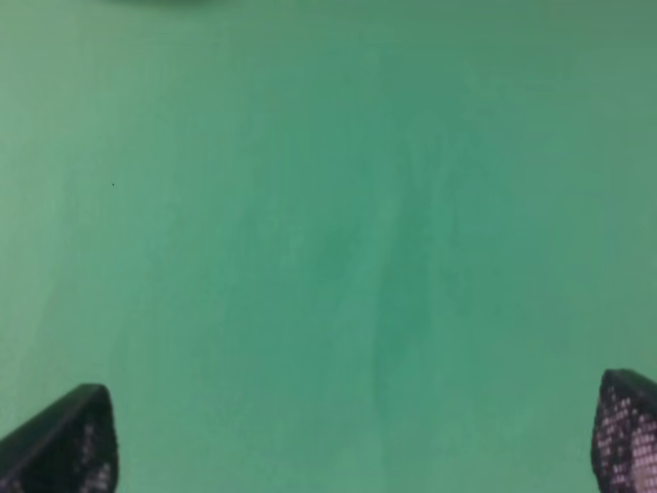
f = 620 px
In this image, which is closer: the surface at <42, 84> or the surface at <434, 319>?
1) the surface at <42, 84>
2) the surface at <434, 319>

2

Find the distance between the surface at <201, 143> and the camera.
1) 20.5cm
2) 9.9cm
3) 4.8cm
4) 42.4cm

4

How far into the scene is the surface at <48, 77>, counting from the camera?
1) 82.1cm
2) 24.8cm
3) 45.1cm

3

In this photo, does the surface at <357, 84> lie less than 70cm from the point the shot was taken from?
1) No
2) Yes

2

